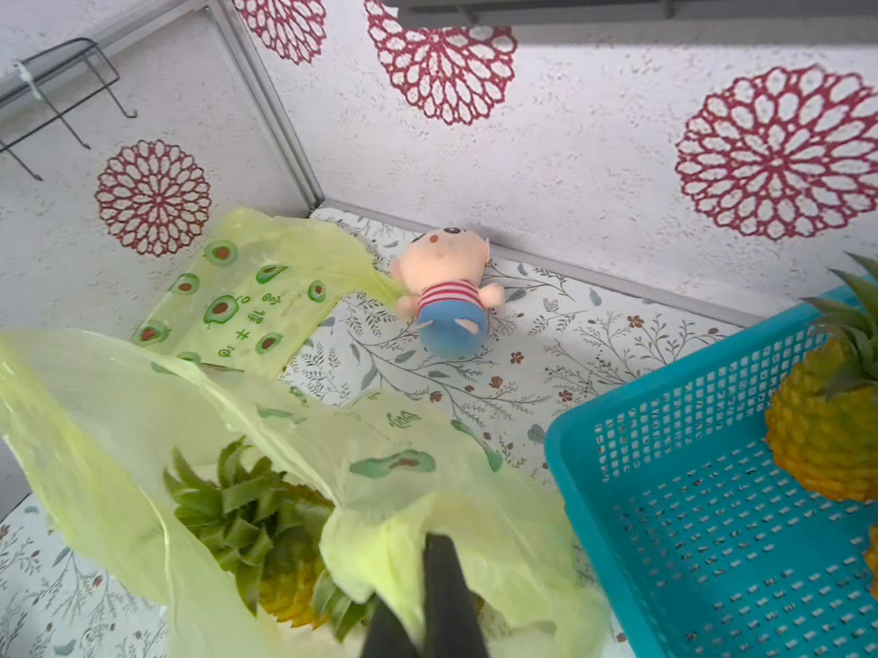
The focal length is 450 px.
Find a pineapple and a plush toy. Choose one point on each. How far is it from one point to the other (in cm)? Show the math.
Pineapple: pixel (864, 408), depth ≈ 31.8 cm
Plush toy: pixel (440, 265), depth ≈ 57.5 cm
Difference across the image ≈ 31.1 cm
Depth difference = 57.5 − 31.8 = 25.7 cm
Straight-line distance = √(difference across the image² + depth difference²) = √(31.1² + 25.7²) = 40.3 cm
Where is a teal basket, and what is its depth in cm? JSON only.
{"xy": [724, 555], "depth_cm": 38.7}
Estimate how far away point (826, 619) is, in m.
0.344
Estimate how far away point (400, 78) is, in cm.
61.3
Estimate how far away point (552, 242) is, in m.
0.658
